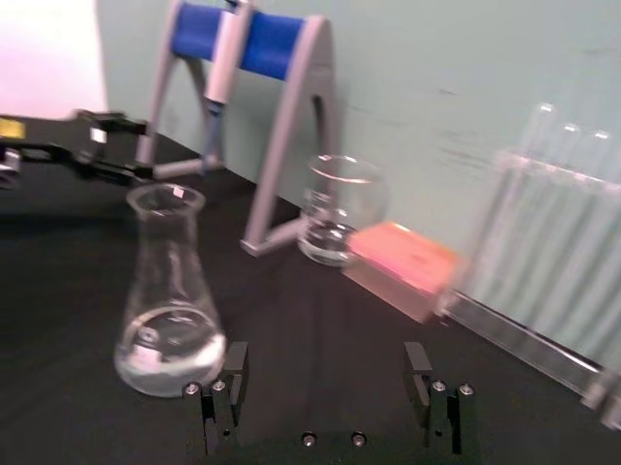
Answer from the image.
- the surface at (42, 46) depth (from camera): 89 centimetres
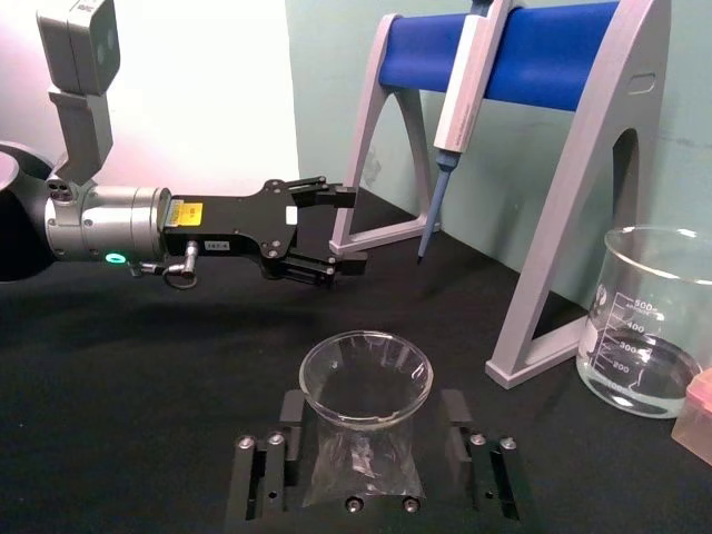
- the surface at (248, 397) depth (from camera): 34 centimetres
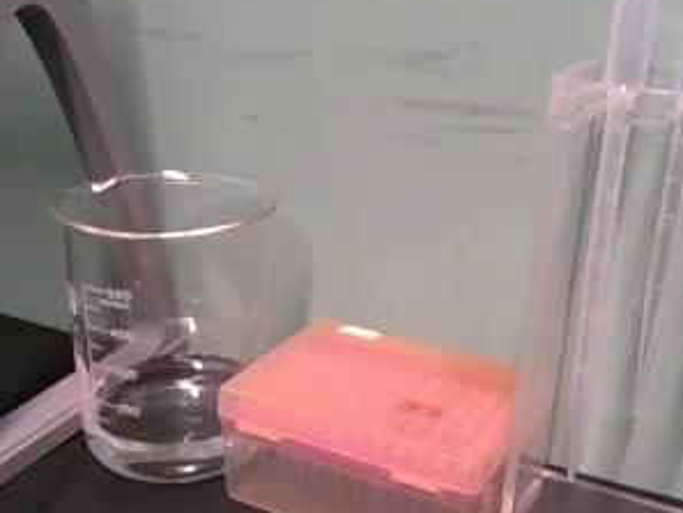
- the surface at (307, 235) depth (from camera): 44 centimetres
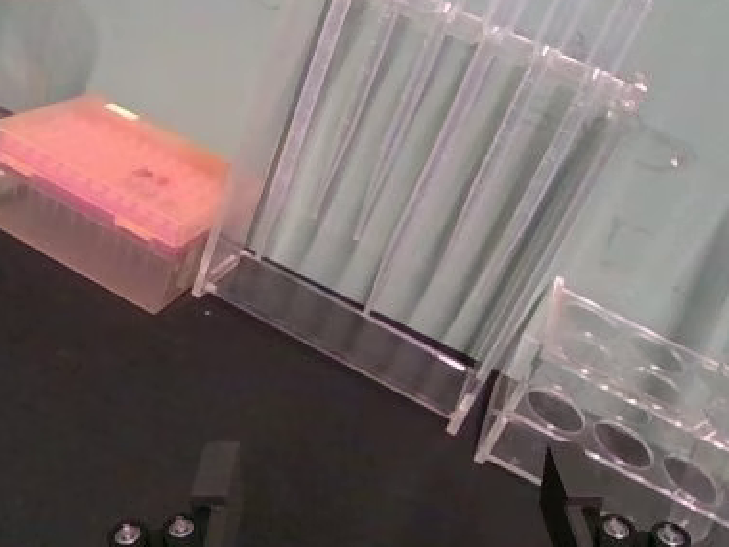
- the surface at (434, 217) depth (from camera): 41 centimetres
